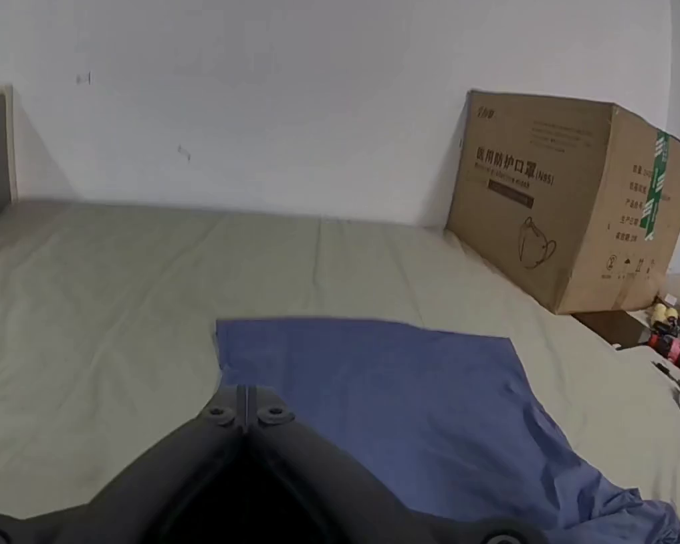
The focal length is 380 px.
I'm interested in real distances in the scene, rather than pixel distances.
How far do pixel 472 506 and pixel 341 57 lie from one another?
1.119m

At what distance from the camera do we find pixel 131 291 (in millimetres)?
595

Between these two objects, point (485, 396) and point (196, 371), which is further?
point (485, 396)

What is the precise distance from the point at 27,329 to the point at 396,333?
592 mm

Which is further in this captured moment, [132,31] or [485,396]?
[132,31]

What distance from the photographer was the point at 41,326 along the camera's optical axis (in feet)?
1.449

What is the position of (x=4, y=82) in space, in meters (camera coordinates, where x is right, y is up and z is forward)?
(-1.012, 0.578, 0.738)

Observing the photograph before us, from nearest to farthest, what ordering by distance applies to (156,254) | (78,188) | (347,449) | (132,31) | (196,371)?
1. (347,449)
2. (196,371)
3. (156,254)
4. (132,31)
5. (78,188)

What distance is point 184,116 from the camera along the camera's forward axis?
0.977 meters

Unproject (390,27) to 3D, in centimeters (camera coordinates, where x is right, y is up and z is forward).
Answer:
(19.5, 74.2, 101.8)

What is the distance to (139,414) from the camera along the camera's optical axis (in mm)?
375

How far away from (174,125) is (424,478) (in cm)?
105.9

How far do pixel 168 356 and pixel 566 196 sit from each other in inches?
35.74

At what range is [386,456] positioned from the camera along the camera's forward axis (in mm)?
408

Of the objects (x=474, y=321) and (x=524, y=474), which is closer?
(x=524, y=474)

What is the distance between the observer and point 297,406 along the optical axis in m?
0.444

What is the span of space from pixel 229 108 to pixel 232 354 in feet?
2.611

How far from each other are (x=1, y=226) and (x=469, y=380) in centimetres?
109.4

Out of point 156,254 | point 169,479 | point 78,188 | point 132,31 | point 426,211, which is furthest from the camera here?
point 426,211

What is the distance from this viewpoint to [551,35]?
1159 mm

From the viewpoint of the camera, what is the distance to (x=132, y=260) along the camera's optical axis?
696 mm

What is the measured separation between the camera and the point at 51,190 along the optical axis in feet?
3.086

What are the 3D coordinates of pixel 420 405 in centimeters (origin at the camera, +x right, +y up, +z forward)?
(11.3, -17.7, 49.2)
